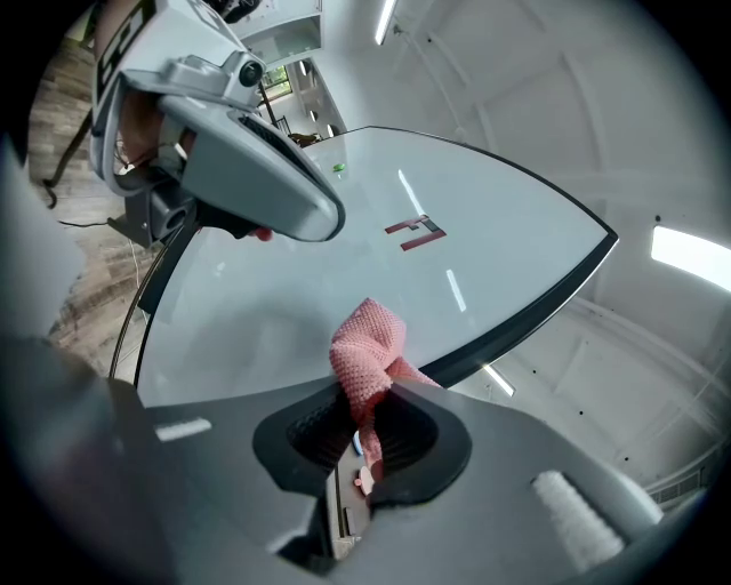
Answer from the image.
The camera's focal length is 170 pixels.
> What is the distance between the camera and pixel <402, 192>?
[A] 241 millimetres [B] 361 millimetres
[A]
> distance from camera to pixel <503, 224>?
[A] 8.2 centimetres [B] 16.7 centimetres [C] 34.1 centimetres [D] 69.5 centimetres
[B]
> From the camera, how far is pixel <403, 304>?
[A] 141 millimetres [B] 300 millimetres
[A]
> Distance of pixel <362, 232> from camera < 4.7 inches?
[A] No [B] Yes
[A]
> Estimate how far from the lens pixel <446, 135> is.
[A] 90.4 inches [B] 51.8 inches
[A]
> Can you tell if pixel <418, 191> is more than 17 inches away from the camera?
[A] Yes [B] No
[B]
